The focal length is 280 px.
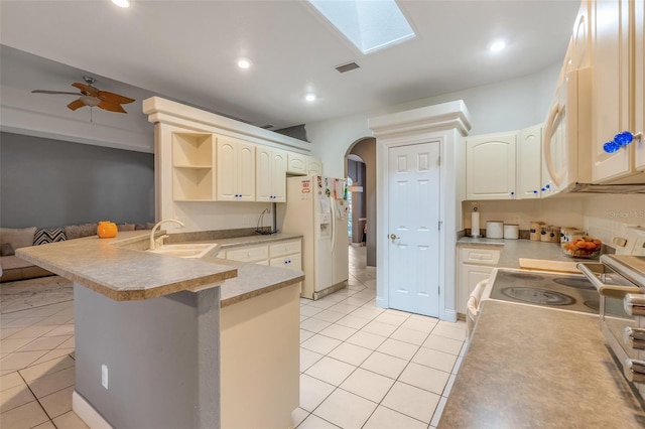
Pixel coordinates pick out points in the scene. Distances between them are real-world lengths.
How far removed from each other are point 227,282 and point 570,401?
129 centimetres

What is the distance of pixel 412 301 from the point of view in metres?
3.42

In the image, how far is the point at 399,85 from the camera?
355cm

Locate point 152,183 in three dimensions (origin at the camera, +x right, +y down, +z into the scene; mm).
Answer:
(-4237, -767, 7090)

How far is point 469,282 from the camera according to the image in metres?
3.08

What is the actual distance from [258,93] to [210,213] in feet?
5.69

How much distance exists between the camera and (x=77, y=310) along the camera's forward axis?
1.81 meters

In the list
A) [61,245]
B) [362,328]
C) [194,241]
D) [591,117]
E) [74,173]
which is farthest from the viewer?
[74,173]

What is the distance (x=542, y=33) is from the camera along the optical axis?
2.52m

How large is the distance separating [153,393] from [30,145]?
258 inches

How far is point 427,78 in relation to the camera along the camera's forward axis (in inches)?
133

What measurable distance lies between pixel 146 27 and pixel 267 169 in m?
2.11

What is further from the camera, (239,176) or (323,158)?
(323,158)

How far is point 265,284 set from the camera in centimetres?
143

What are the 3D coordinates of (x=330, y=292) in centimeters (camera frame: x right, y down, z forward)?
(11, 118, 429)

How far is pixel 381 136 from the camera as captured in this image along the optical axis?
357 centimetres

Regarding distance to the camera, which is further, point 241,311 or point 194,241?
point 194,241

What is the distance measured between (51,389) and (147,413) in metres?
1.44

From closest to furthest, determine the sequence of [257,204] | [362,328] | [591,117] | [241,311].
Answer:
1. [591,117]
2. [241,311]
3. [362,328]
4. [257,204]

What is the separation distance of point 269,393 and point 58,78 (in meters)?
4.67

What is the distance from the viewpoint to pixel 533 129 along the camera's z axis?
2967 mm

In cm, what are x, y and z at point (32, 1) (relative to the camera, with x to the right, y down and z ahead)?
(-206, -152, 202)
